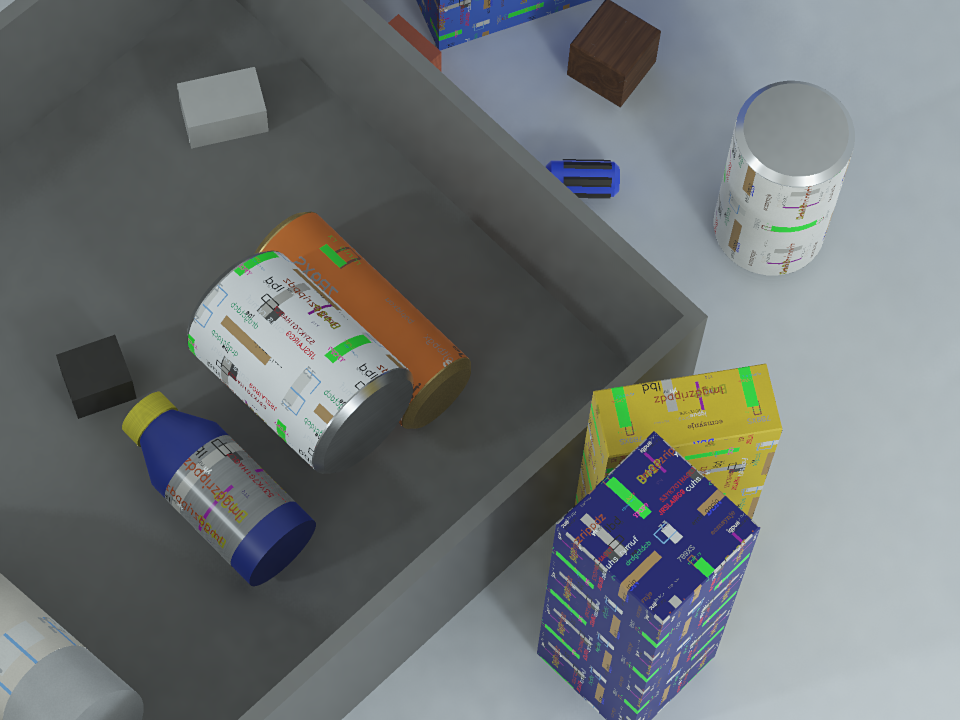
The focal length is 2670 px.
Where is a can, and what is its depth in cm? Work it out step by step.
Location: (783, 177)
Opposite edges: (727, 160), (837, 196)
Apparent span = sqrt((837 - 727)^2 + (196 - 160)^2) = 116 px
Physical span: about 6.5 cm
Depth = focal length * physical span / apparent span = 2670 * 6.5 / 116 = 149.6 cm
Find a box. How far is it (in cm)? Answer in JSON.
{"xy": [643, 582], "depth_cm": 126.5}
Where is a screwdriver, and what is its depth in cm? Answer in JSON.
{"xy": [587, 176], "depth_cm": 156.3}
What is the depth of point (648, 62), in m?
1.601
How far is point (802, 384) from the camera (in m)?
1.536
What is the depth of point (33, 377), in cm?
152.3
